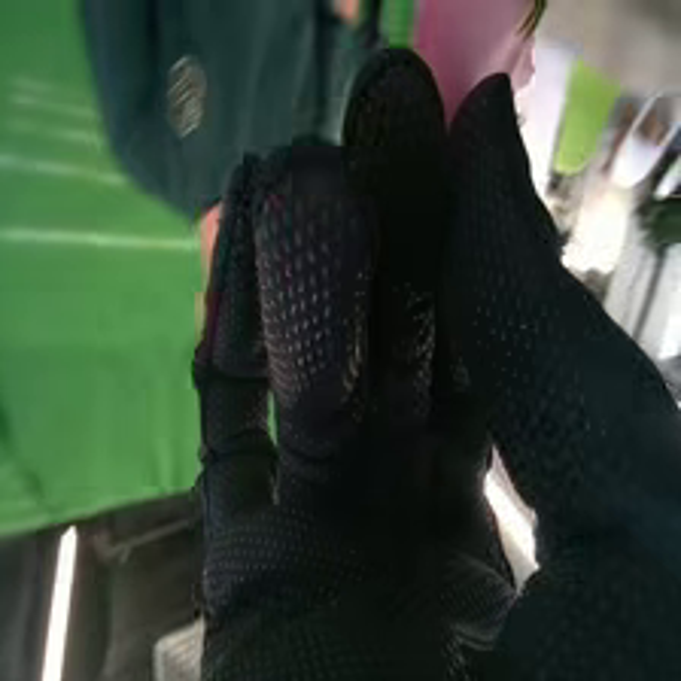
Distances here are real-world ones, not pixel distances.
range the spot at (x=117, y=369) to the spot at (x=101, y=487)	26.7 cm
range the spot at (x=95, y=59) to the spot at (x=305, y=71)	38.1 cm
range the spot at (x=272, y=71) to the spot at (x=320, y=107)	12.7 cm
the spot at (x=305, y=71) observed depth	73.7 cm
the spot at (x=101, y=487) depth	125.9 cm
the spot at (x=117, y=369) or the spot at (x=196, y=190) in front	The spot at (x=196, y=190)
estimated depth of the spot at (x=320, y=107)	78.7 cm
